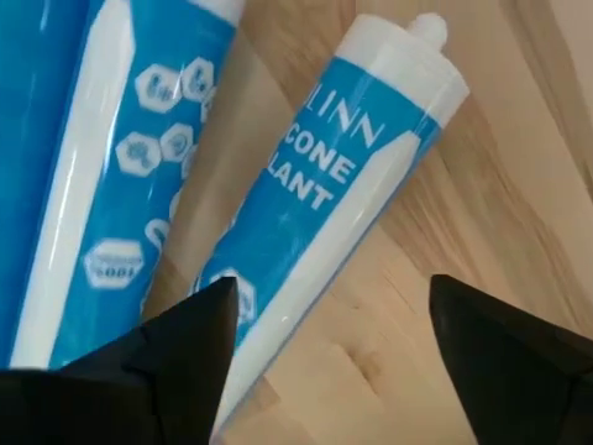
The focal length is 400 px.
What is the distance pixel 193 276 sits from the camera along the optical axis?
0.213m

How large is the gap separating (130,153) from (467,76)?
150mm

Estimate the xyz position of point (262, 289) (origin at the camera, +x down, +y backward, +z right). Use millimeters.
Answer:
(24, -143, -12)

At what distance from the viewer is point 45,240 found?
5.85 inches

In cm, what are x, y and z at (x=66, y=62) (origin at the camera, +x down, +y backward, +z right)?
(-5.7, -14.2, -8.2)

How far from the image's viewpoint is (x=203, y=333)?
0.257 ft

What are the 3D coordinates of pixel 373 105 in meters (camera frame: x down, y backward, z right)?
(-0.038, -0.131, 0.025)

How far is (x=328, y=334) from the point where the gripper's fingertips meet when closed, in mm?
118

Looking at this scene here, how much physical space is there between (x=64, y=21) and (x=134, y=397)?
0.138 metres

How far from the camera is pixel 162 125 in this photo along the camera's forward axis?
144 mm

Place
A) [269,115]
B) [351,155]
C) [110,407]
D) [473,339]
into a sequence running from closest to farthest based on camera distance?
[110,407] < [473,339] < [351,155] < [269,115]

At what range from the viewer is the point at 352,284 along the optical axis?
0.211m

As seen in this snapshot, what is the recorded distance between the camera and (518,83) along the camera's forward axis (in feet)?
0.600

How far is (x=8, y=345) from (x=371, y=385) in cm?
18.0

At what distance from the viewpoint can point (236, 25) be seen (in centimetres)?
14.6

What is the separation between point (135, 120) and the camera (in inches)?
5.51

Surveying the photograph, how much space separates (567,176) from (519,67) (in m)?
0.059

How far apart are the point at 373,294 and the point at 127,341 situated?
6.33 inches

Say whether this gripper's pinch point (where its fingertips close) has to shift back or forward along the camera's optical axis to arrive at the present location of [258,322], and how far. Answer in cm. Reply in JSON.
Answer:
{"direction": "forward", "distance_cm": 3.7}

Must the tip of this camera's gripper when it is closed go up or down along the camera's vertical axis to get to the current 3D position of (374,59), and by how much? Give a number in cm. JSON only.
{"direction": "up", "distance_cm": 7.3}

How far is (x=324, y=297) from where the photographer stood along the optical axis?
0.214m

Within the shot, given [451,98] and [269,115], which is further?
[269,115]

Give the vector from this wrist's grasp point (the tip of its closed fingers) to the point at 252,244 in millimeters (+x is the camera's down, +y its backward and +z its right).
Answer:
(-12, -35, -27)

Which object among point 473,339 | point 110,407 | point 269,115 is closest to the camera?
point 110,407

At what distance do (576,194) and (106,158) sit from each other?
0.699 feet

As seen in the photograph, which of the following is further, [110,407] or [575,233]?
[575,233]

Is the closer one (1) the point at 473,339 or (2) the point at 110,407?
(2) the point at 110,407
